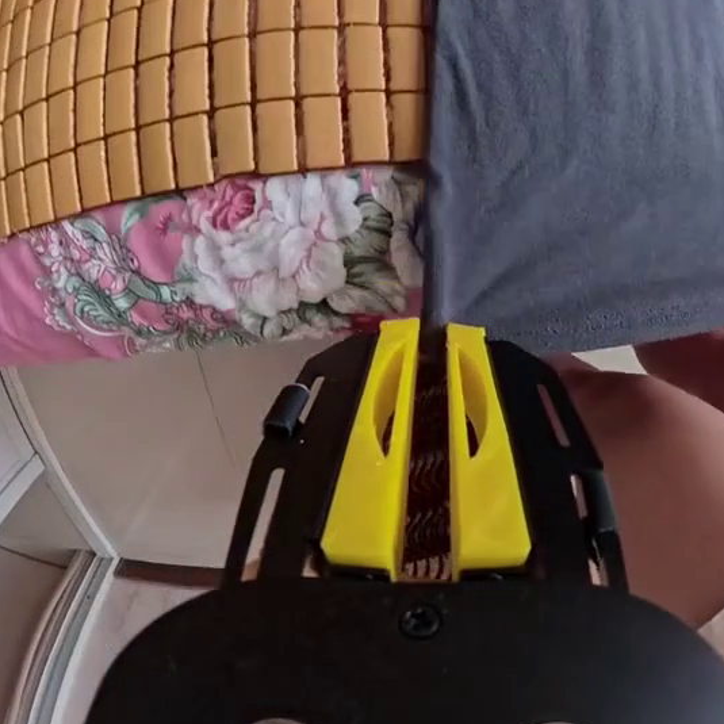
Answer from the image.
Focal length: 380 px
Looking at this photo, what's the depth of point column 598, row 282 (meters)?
That's 0.242 m.
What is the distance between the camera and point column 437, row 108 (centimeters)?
Somewhere near 19.4 cm.
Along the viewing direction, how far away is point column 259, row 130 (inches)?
Somewhere near 7.8 in.
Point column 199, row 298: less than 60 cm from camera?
yep
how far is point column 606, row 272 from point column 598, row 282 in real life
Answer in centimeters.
Straight line: 1.0 cm.
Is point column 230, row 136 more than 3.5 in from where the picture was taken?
yep
